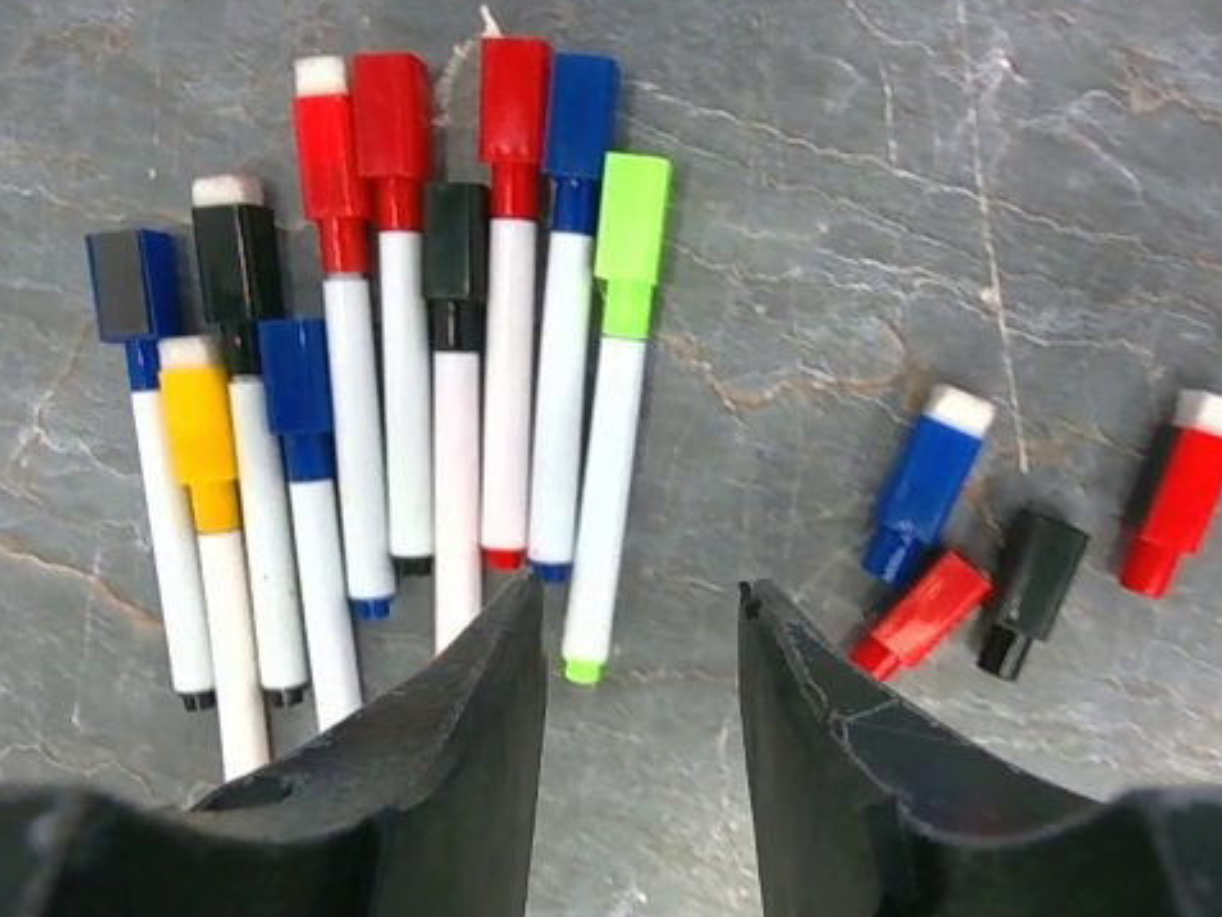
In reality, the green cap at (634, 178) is 1.2 cm wide.
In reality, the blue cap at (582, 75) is 1.2 cm wide.
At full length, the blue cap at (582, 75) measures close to 3.2 cm.
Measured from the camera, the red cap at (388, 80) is 19.1 cm away.
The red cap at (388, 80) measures 1.4 cm across.
